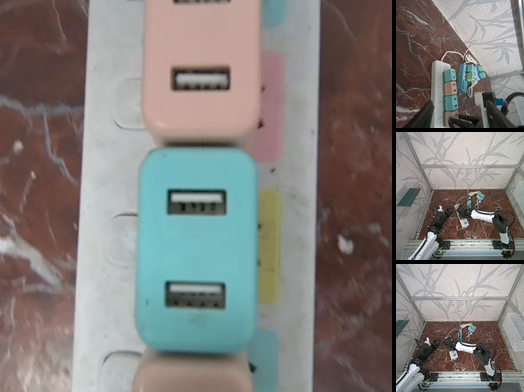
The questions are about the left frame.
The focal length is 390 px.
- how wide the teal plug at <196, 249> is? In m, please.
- 0.025 metres
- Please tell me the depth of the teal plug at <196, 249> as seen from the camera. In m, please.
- 0.081 metres
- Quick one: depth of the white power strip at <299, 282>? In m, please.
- 0.124 metres
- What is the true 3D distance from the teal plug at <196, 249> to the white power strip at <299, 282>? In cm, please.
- 5.7 centimetres
